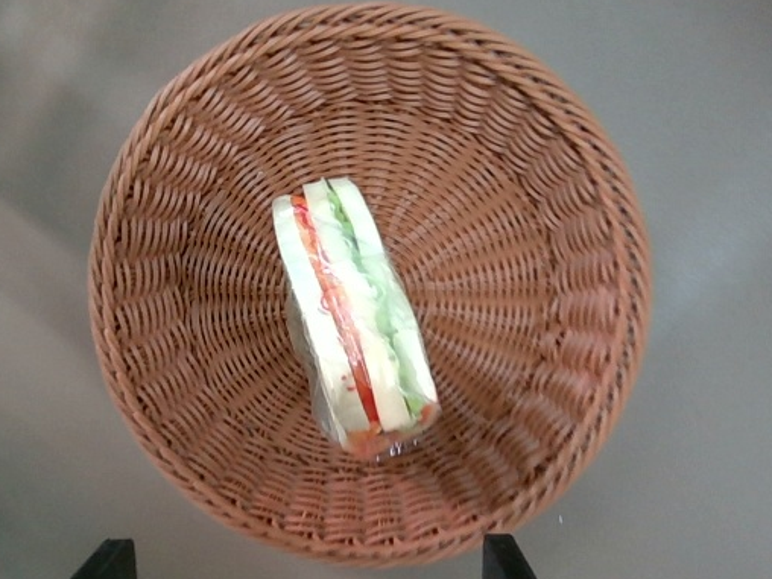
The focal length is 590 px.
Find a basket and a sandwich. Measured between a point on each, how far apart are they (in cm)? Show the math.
Basket: pixel (543, 184), depth ~ 32.0 cm
Sandwich: pixel (356, 318), depth ~ 26.5 cm
Offset across the image ~ 12.6 cm
Depth offset = 32.0 - 26.5 = 5.5 cm
Total distance = sqrt(offset across the image**2 + depth offset**2) = sqrt(12.6**2 + 5.5**2) = 13.7 cm
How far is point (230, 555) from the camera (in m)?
0.395
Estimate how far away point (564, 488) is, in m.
0.311
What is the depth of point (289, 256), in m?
0.291
